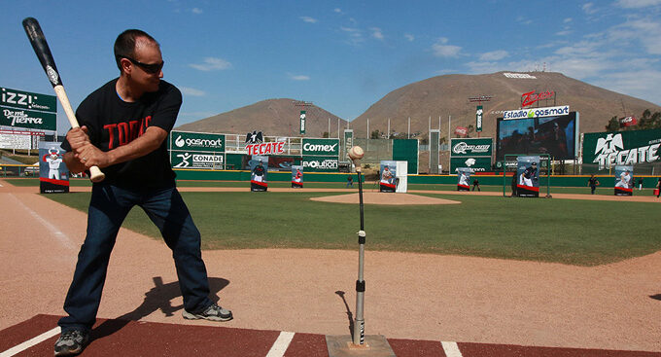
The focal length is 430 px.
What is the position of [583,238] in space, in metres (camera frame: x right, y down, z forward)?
(5.47, 1.30, 9.23)

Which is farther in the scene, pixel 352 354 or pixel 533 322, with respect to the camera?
pixel 533 322

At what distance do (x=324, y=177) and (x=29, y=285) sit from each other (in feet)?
150

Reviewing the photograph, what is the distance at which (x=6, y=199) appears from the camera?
1739 centimetres

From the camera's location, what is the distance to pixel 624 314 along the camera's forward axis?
4.05 metres

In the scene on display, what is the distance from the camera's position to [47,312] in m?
3.83

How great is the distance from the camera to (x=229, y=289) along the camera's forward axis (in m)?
4.72

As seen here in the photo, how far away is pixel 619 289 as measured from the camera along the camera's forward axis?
5.01m

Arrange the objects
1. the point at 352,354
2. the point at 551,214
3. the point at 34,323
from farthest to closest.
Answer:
the point at 551,214
the point at 34,323
the point at 352,354

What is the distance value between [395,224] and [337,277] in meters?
6.52

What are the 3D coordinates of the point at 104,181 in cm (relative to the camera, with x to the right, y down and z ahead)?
(-173, 2, 327)

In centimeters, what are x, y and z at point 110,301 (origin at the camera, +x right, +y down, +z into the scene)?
(-217, 121, 421)

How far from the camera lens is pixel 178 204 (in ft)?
11.7

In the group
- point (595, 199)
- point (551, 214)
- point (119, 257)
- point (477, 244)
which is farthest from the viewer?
point (595, 199)

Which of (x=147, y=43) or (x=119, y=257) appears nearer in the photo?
(x=147, y=43)

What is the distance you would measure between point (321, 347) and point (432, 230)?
7895mm

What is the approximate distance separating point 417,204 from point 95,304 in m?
17.1

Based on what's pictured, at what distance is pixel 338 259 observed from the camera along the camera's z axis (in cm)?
664

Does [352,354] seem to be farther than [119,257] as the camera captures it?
No

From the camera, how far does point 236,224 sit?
36.2 ft

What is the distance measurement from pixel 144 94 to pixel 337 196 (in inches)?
791

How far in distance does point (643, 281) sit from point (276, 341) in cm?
492

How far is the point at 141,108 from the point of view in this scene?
326 cm
